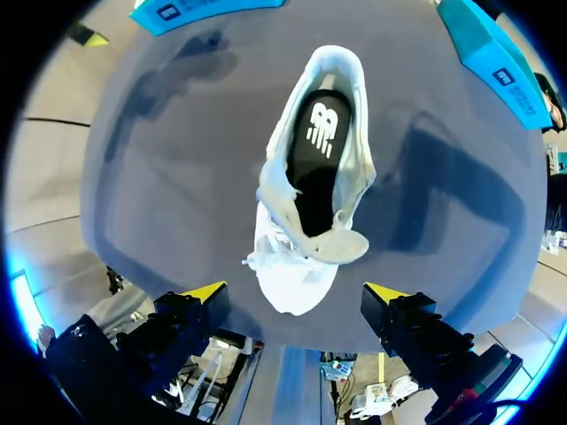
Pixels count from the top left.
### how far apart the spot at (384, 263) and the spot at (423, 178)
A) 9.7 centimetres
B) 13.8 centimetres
B)

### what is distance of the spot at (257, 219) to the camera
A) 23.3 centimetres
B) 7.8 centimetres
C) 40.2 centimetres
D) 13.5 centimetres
A)

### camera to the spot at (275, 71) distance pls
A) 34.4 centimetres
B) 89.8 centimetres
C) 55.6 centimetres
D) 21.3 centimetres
D)

